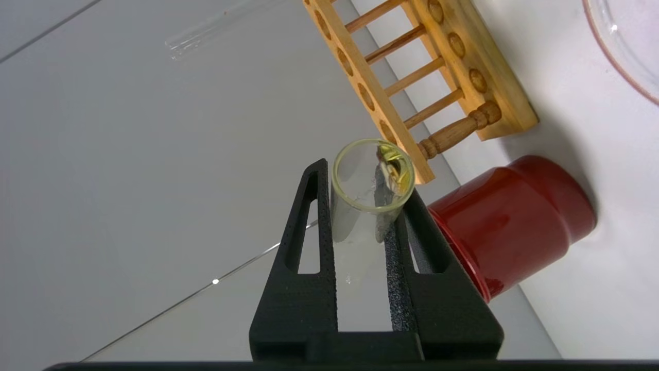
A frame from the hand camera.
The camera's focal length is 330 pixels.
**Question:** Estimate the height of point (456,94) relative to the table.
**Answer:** It's 1.9 centimeters up.

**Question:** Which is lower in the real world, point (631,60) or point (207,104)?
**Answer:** Point (631,60) is lower.

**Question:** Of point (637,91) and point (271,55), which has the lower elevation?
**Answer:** It's point (637,91).

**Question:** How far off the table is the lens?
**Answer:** The camera is at 13.6 centimeters.

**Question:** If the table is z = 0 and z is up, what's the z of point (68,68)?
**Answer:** It's 36.6 centimeters up.

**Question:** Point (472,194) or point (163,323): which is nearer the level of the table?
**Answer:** It's point (472,194).

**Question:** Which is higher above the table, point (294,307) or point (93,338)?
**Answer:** Point (93,338) is higher.

